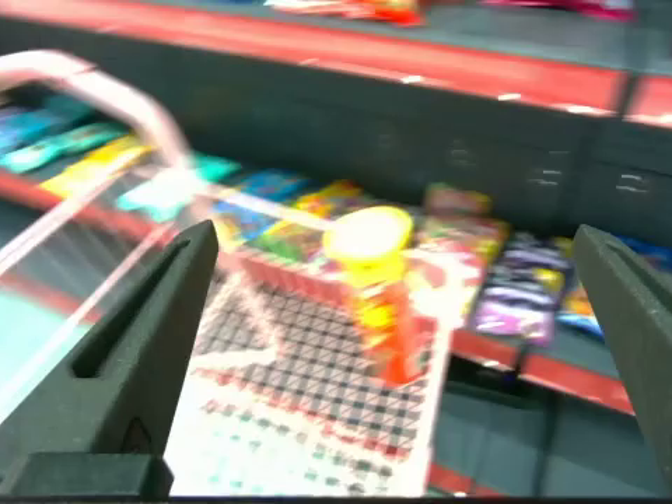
How far does the point at <539, 135> lie from the point of view of this shot in centimetres? Roughly is fine. Answer in JSON. Answer: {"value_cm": 74}
I'd like to know the distance between the point at <539, 135> and the point at <480, 199>. Measure in centimetres. Roughly is fine. Answer in JSON. Answer: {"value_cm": 16}
What depth does the camera see the point at <539, 248> at in centimetres? Roughly is fine. Answer in JSON. Answer: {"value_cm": 77}
Camera-wise, the point at <627, 479> or the point at <403, 69>, which is closer? Answer in JSON. Answer: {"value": "point at <403, 69>"}
quick q: the point at <480, 199> under 40 cm from the cam? Answer in JSON. Answer: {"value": false}
